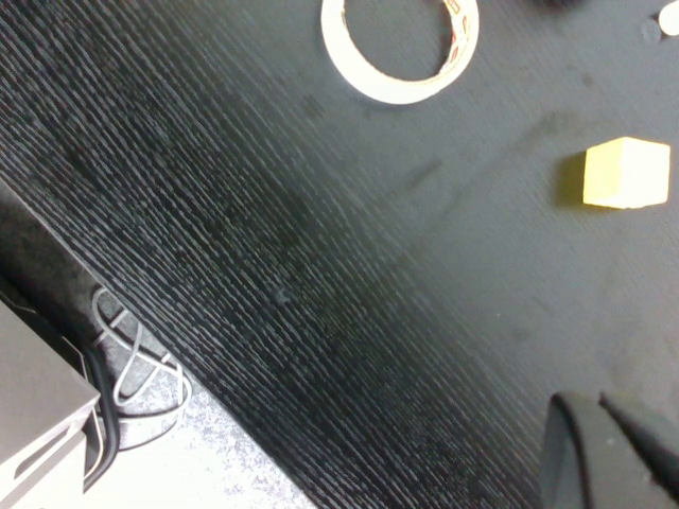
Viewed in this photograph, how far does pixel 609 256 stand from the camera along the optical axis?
44.6 cm

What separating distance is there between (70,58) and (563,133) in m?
0.312

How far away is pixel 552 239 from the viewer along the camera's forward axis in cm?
43.3

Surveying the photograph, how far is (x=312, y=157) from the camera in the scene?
0.381 metres

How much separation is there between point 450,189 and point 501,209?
0.128 feet

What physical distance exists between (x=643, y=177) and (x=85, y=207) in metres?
0.338

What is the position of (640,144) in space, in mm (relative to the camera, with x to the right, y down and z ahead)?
(198, -75, 413)

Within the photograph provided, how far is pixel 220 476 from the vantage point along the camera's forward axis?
1159 millimetres

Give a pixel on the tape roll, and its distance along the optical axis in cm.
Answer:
(401,47), 40.5 cm

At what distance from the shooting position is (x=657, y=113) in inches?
18.28

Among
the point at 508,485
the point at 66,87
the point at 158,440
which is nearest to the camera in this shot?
the point at 66,87

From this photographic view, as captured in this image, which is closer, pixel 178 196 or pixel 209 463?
pixel 178 196

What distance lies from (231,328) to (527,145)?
23.0 centimetres

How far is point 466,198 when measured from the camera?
0.413 metres

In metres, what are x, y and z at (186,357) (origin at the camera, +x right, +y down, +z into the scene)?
(-0.080, 0.053, 0.353)

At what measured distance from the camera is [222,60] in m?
0.366

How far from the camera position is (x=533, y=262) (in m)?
0.427

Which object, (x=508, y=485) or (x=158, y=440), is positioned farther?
(x=158, y=440)

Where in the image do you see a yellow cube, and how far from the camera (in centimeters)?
[627, 171], 41.0 centimeters
